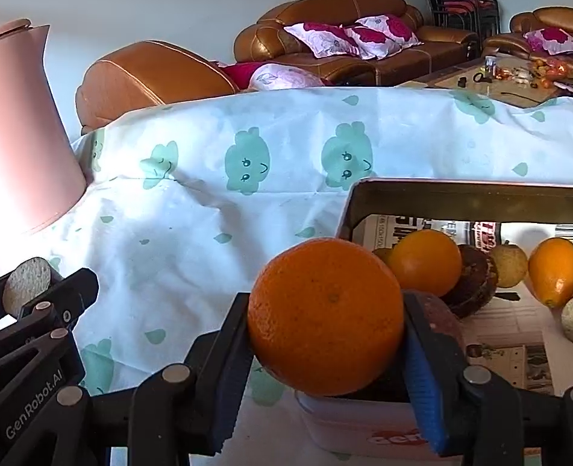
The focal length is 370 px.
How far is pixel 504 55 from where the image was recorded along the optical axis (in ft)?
7.933

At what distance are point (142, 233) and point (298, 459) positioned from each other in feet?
0.729

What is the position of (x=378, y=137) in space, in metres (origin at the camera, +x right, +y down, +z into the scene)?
(0.075, -0.079, 0.292)

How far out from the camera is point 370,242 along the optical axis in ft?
0.771

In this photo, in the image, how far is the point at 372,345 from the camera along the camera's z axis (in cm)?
9.2

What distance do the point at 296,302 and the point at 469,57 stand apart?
3582mm

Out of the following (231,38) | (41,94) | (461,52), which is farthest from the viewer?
(461,52)

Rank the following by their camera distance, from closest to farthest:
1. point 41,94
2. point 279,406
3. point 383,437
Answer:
point 383,437
point 279,406
point 41,94

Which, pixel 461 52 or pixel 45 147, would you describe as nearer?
pixel 45 147

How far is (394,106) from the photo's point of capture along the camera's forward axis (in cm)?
29.3

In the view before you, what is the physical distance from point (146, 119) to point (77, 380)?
327mm

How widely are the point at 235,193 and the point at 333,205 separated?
0.302ft

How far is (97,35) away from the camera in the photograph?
182.9 centimetres

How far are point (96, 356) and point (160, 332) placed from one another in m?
0.046

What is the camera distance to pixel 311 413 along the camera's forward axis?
11.9 cm

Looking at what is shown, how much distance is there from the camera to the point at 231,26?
2.377 m

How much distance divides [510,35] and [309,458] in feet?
12.533

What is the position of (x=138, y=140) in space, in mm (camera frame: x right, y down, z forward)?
(-160, -96, 366)

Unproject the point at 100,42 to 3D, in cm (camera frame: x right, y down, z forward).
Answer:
(-118.6, -113.9, 185.9)

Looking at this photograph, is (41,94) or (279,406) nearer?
(279,406)

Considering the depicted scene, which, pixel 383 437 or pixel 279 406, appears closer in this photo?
pixel 383 437

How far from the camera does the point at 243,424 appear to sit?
15.3 centimetres

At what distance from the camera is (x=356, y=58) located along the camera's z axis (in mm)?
2125
